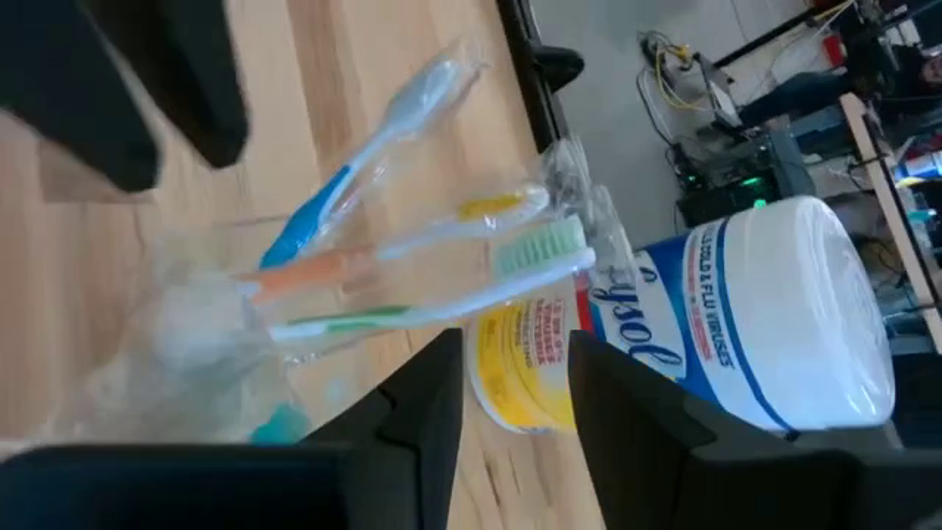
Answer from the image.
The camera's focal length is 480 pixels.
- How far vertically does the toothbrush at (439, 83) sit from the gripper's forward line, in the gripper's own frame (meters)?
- 0.06 m up
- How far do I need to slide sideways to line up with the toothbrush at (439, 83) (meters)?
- 0.02 m to the left
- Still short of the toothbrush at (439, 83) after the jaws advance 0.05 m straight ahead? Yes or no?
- yes
